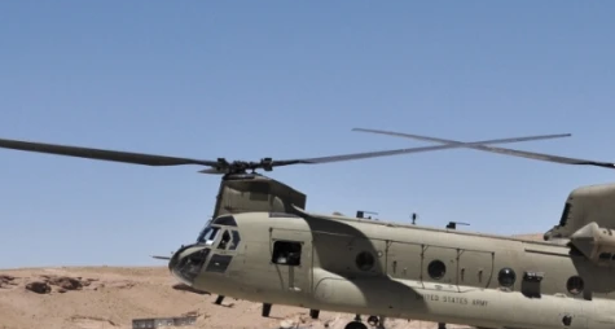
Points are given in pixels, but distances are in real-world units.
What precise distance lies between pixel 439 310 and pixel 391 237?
2075 mm

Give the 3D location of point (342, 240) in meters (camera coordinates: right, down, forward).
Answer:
(0.83, 1.80, 28.60)

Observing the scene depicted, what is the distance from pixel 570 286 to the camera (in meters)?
30.0

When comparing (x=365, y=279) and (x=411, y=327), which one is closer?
(x=365, y=279)

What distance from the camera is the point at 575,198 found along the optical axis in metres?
31.5

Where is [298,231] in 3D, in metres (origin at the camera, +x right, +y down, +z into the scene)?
(-0.21, 1.56, 28.28)

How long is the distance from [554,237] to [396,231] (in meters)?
4.93

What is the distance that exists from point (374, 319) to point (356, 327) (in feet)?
1.81

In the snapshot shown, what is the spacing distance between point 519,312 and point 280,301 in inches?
231

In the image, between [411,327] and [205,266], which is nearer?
[205,266]

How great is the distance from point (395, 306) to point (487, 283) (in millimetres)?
2507

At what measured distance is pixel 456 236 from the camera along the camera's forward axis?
2937cm

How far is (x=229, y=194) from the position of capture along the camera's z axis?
2856 cm

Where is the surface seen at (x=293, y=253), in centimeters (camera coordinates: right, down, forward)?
(-32, 207, 2814)

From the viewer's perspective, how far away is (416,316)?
2871 centimetres

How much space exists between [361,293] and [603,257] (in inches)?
265

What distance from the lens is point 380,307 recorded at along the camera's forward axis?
93.1 ft

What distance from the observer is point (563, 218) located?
3154cm

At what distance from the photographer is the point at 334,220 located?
2874 cm

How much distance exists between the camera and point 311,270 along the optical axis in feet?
92.4

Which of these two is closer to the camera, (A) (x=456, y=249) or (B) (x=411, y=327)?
(A) (x=456, y=249)
